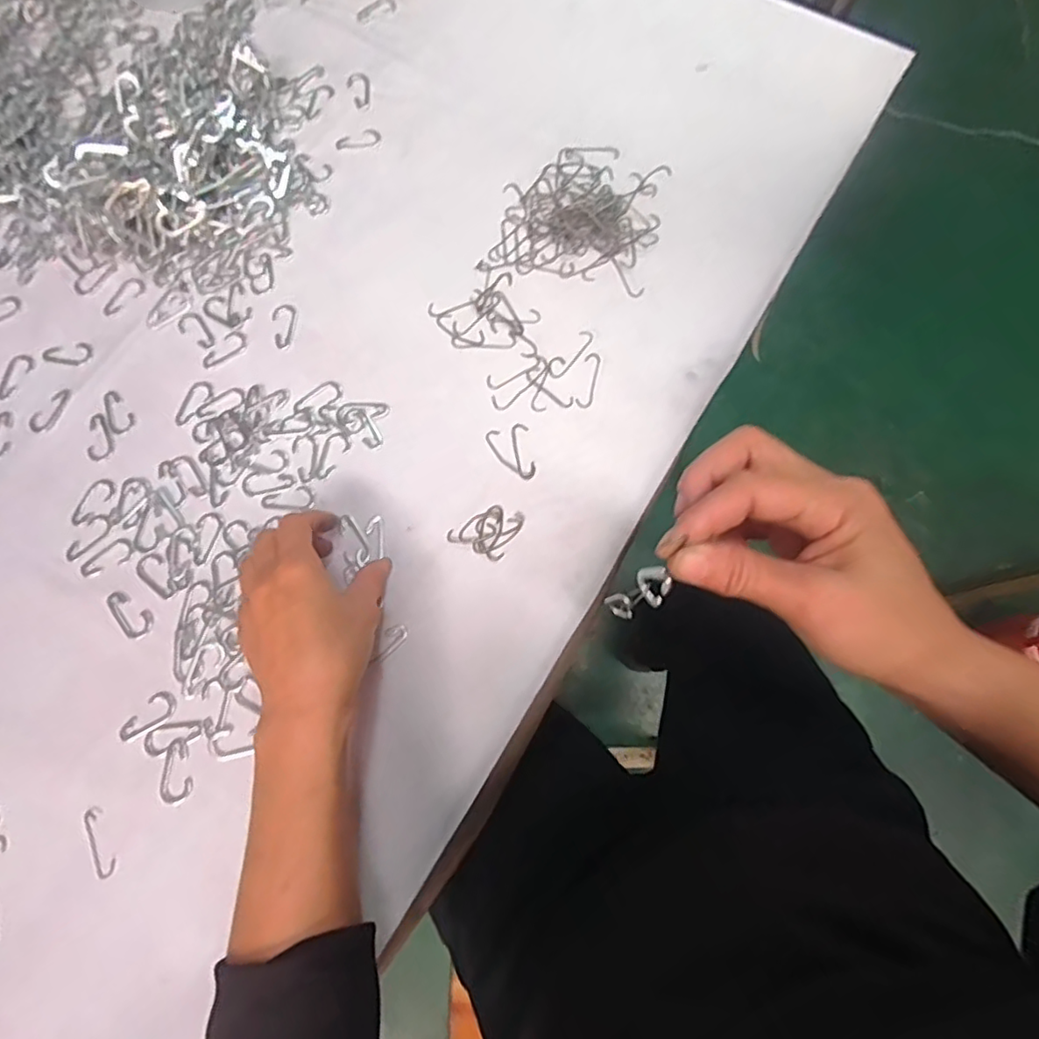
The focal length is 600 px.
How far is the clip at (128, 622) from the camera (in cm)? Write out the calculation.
Edge pixels: (115, 591), (145, 635)
True size ≈ 3.5 cm
Size in the image = √((145 - 115)² + (635 - 591)²) = 53 px
Distance = focal length · true size / size in the image = 600 · 3.5 / 53 = 39.6 cm
